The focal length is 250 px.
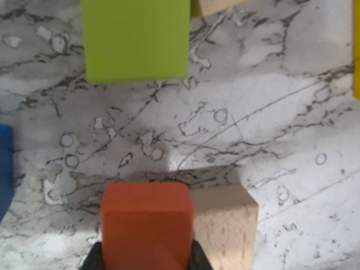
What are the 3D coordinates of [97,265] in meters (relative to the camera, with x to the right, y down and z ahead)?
(-0.027, 0.039, 0.079)

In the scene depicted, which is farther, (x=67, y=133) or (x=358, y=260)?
(x=358, y=260)

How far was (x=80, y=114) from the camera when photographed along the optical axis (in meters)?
0.09

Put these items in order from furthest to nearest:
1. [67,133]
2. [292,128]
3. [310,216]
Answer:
[310,216]
[292,128]
[67,133]

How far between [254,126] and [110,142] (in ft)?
0.19

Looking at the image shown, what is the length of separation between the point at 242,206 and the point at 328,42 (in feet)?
0.22

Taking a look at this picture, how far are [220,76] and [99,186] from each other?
0.06 metres

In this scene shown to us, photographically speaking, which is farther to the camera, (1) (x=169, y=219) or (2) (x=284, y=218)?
(2) (x=284, y=218)

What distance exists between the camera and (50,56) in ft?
0.25

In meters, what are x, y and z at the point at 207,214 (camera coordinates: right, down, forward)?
(0.009, 0.027, 0.097)

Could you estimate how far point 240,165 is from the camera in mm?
112

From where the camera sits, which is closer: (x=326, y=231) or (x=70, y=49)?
(x=70, y=49)

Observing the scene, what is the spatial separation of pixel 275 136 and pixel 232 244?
0.04m

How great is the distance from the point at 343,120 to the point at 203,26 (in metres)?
0.07

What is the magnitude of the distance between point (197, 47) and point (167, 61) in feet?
0.07

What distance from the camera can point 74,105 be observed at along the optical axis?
3.27 inches

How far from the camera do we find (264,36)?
9.4 centimetres

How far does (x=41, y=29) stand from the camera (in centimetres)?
7.1

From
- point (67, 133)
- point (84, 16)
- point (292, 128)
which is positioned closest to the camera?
point (84, 16)

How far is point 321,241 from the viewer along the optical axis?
0.14m

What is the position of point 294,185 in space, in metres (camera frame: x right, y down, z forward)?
(0.051, 0.021, 0.124)

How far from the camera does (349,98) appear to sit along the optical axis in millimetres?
115

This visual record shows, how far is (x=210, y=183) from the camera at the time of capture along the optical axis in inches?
4.37
